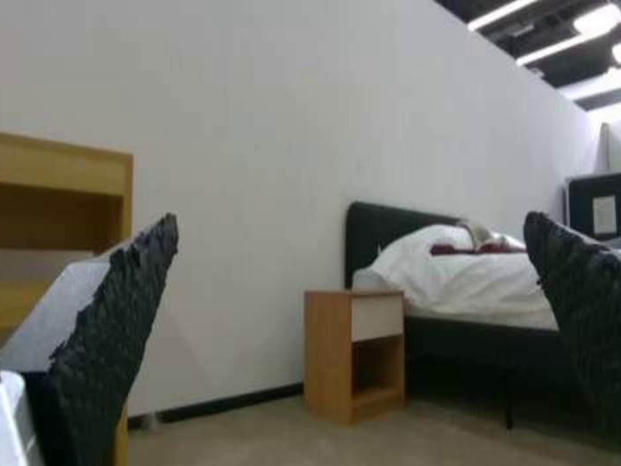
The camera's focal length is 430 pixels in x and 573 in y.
distance from camera to the spot at [400, 270] in cm? A rough figure will do.
The spot at [400, 270] sits about 224cm away.
Tell me how far into the scene the spot at [81, 70] sits, measured from the camera. (Unit: cm) A rough figure will do.
That's 170cm.
How far off is the spot at [81, 70] from the spot at [75, 196] in cm? A rough figure will do.
Just about 51cm.
